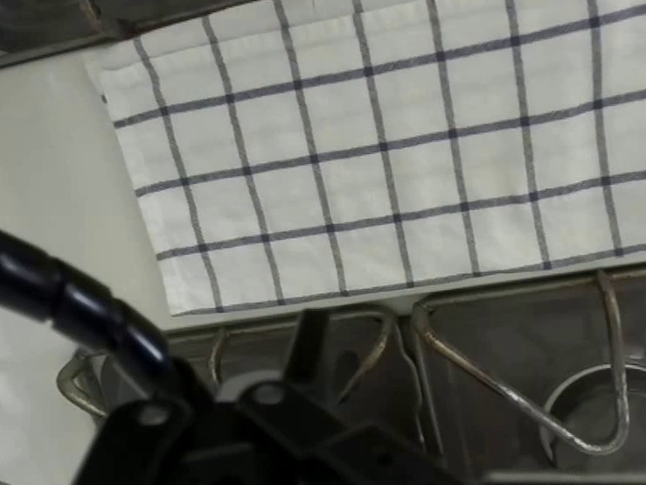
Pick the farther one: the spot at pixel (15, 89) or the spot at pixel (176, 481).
The spot at pixel (15, 89)

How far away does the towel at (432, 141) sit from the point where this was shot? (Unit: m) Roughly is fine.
0.34 m

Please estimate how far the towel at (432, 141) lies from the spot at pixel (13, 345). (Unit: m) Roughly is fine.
0.30 m

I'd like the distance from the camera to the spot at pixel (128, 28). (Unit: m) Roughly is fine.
0.36 m

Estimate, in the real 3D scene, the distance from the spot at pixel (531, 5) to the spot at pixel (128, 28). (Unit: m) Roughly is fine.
0.21 m

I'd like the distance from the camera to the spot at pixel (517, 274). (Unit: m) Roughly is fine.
0.35 m

